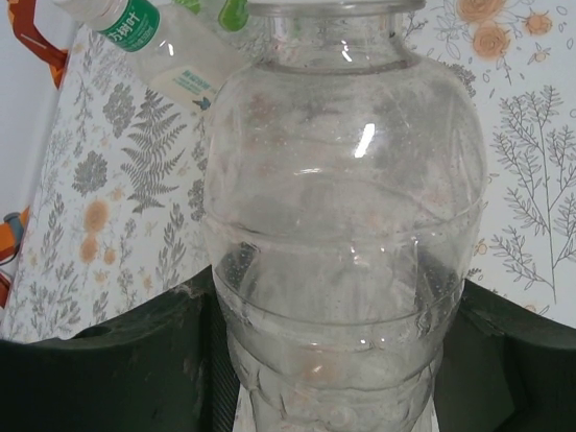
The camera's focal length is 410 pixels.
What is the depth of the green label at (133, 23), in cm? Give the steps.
Physical size ≈ 3.9 cm
Edges: (118, 46), (149, 1)
Size in the image = √((149 − 118)² + (46 − 1)²) = 55 px
Depth = focal length × physical size ÷ size in the image = 410 × 3.9 ÷ 55 = 29.1 cm
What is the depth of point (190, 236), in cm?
43.8
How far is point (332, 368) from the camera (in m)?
0.087
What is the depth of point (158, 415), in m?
0.067
